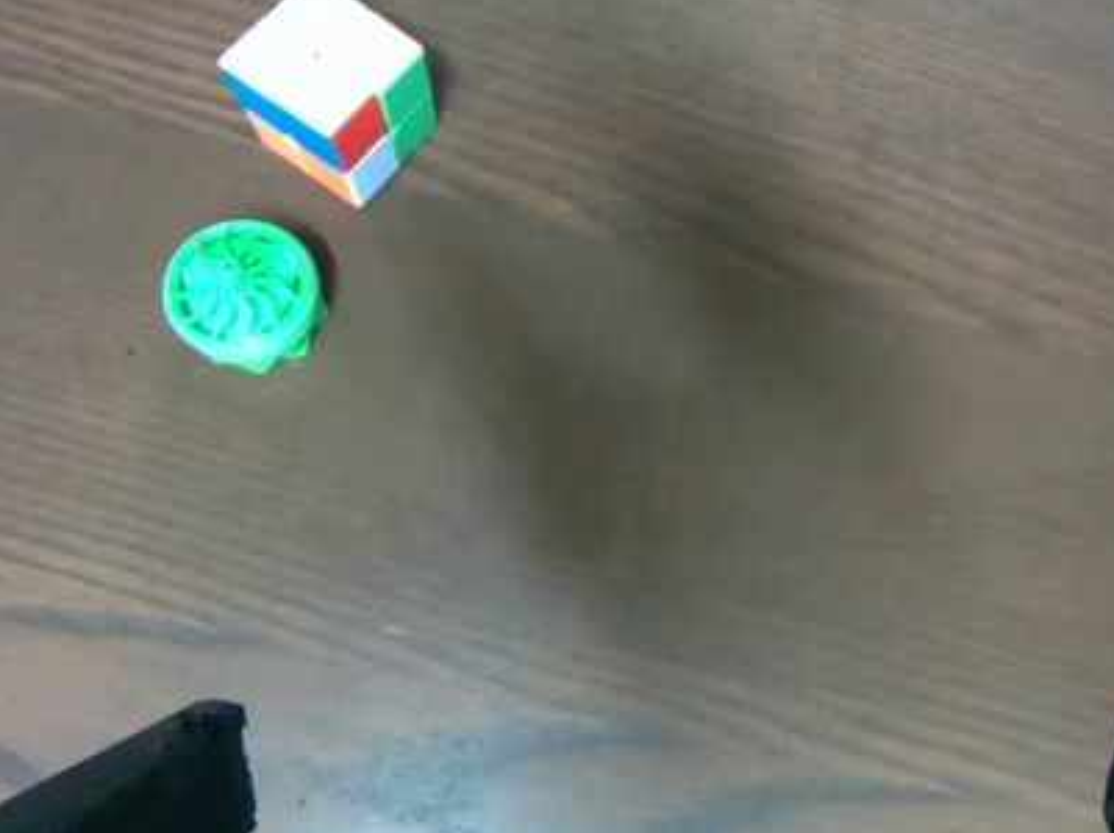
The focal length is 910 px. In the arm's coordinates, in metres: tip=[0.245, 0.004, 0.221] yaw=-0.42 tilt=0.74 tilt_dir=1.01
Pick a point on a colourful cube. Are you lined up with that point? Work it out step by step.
Colourful cube: at (323, 68)
Going straight down, the gripper lands at: (576, 711)
Offset right in the image ≈ -0.098 m
Offset up in the image ≈ 0.212 m
Image right, in the arm's axes = (cos(yaw), sin(yaw)) = (cos(-0.42), sin(-0.42)) = (0.913, -0.408)
Image up, in the arm's axes = (-sin(yaw), cos(yaw)) = (0.408, 0.913)
Move = offset right × image right + offset up × image up = -0.098 × (0.913, -0.408) + 0.212 × (0.408, 0.913) = (-0.003, 0.234) m
New position = tip + move = (0.245, 0.004) + (-0.003, 0.234) = (0.242, 0.238) m
Distance to move = √((-0.003)² + 0.234²) = 0.234 m
Lined up (within 0.02 m)? 0.234 ≥ 0.02, so no
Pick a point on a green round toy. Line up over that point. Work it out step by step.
Green round toy: at (245, 306)
Going straight down, the gripper lands at: (576, 711)
Offset right in the image ≈ -0.121 m
Offset up in the image ≈ 0.134 m
Image right, in the arm's axes = (cos(yaw), sin(yaw)) = (cos(-0.42), sin(-0.42)) = (0.913, -0.408)
Image up, in the arm's axes = (-sin(yaw), cos(yaw)) = (0.408, 0.913)
Move = offset right × image right + offset up × image up = -0.121 × (0.913, -0.408) + 0.134 × (0.408, 0.913) = (-0.056, 0.172) m
New position = tip + move = (0.245, 0.004) + (-0.056, 0.172) = (0.189, 0.176) m
Distance to move = √((-0.056)² + 0.172²) = 0.181 m
Lined up already (within 0.02 m)? 0.181 ≥ 0.02, so no
